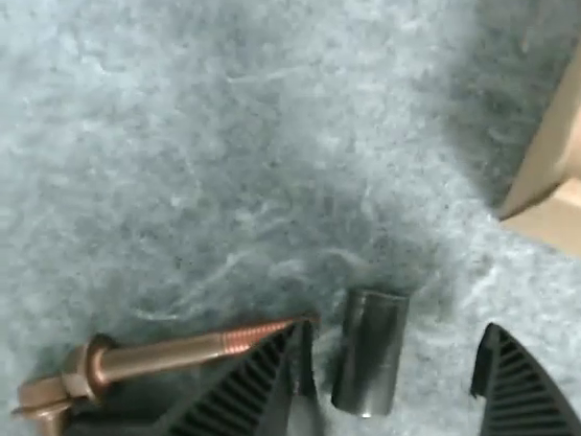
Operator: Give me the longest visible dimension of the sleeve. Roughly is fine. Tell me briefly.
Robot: I make the sleeve about 3 centimetres.
